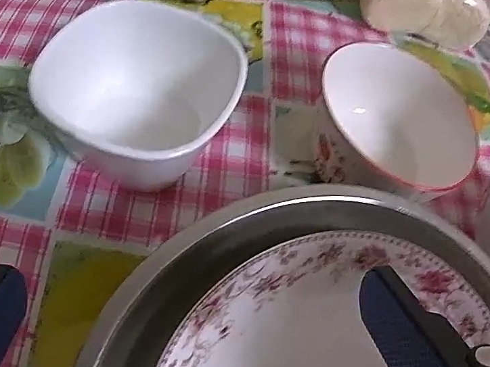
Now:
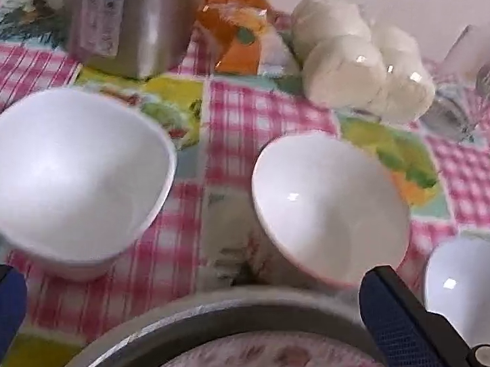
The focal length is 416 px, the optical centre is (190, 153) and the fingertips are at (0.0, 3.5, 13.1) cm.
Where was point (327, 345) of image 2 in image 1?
[404, 248]
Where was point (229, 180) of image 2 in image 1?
[295, 94]
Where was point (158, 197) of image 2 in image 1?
[229, 100]
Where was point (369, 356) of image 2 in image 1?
[444, 262]
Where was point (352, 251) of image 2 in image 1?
[419, 164]
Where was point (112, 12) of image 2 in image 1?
out of view
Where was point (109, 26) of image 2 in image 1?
out of view
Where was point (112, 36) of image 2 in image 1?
out of view
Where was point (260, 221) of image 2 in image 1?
[333, 120]
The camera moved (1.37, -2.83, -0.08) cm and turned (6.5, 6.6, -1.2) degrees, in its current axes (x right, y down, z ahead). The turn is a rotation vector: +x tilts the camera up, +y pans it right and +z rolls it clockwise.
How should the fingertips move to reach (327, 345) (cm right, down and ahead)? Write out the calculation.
Match in image 1: (404, 248)
Lens distortion: too large to triangulate
Depth ~ 18.5 cm
Right of the camera ~ 6.9 cm
Down from the camera ~ 9.7 cm
Offset = (right, down, depth) - fingertips = (6.9, 9.7, 18.5) - (0.0, 3.5, 13.1) = (6.9, 6.2, 5.4) cm
Would the fingertips close on that exact spot? no
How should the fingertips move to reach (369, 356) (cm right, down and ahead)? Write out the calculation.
Match in image 1: (444, 262)
Lens distortion: too large to triangulate
Depth ~ 18.2 cm
Right of the camera ~ 9.3 cm
Down from the camera ~ 10.5 cm
Offset = (right, down, depth) - fingertips = (9.3, 10.5, 18.2) - (0.0, 3.5, 13.1) = (9.3, 7.0, 5.1) cm
Would the fingertips close on that exact spot? no
